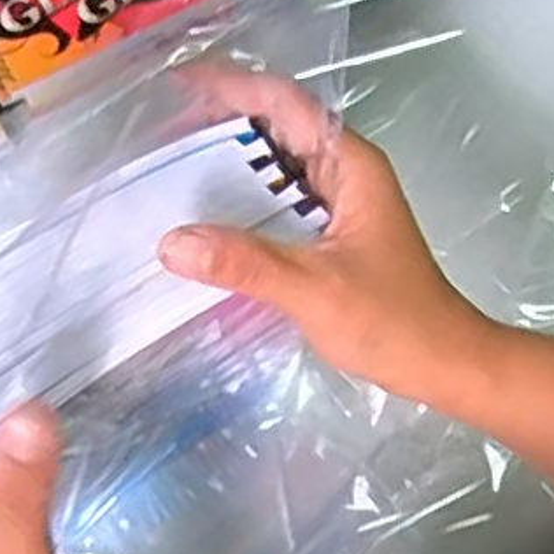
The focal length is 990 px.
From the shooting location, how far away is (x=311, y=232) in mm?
331

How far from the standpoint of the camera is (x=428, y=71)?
0.583 m

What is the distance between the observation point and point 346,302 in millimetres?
315

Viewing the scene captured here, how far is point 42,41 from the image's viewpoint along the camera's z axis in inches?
21.74

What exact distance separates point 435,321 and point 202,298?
7.7 centimetres

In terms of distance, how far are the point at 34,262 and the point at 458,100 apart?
321 mm

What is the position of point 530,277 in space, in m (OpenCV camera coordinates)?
(0.135, 0.000, 0.527)

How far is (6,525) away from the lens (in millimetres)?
283

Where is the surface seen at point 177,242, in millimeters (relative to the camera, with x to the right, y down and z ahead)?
(-30, -11, 303)

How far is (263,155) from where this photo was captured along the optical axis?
13.46 inches

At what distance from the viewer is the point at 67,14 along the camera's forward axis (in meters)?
0.557

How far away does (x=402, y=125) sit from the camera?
569 millimetres

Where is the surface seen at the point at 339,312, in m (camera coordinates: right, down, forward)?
(0.020, 0.011, 0.315)

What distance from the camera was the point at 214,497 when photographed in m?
0.499
